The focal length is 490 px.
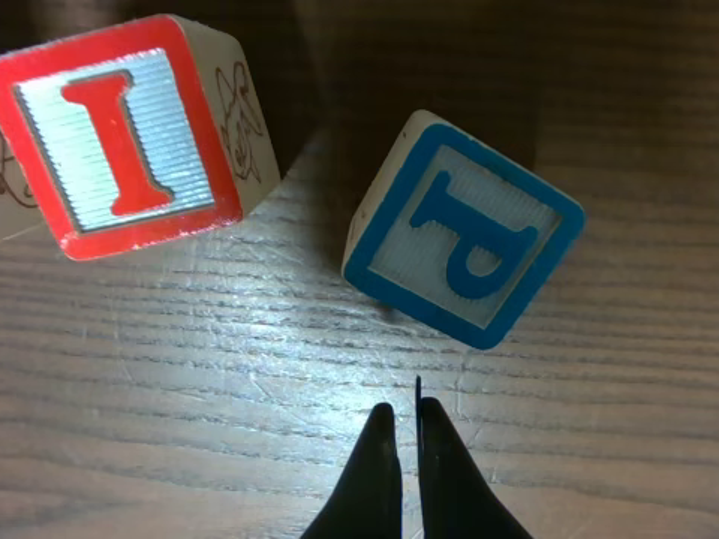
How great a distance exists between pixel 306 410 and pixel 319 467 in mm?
18

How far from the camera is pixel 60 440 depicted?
129mm

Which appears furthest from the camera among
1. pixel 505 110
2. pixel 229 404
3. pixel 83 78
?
pixel 229 404

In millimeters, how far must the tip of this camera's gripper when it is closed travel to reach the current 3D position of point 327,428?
34

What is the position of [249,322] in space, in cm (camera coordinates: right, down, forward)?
(-2.5, 1.2, 11.5)

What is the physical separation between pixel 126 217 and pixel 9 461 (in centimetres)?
9.7

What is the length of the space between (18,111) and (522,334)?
0.338 feet

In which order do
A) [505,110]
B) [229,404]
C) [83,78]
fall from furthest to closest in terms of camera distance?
[229,404] → [505,110] → [83,78]

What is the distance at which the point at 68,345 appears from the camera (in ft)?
0.392

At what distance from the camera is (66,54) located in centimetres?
6.9

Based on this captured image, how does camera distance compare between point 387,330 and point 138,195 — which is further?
point 387,330

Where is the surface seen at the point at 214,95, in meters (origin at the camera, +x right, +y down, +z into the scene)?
(-0.021, -0.026, 0.073)

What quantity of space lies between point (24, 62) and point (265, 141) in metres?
0.039

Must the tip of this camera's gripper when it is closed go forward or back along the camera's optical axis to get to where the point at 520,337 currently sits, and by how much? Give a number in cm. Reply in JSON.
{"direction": "forward", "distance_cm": 1.9}

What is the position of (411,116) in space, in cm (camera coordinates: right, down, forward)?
(1.0, -3.1, 9.6)

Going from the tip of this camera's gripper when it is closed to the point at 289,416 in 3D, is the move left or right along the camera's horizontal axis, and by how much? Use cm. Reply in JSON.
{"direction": "left", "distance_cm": 2.4}

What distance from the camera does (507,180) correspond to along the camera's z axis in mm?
73

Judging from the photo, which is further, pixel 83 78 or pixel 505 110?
pixel 505 110

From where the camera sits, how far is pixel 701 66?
0.299 feet

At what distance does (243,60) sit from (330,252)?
0.042 m

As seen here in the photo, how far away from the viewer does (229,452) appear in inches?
5.06

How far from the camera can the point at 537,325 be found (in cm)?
11.2

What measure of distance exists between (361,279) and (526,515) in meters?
0.097

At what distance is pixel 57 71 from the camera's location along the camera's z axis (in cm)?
7.0

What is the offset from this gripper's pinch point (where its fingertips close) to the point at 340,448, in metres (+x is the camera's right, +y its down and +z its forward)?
(-0.012, 0.012, 0.032)

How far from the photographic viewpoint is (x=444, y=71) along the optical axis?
0.309ft

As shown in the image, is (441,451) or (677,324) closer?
(441,451)
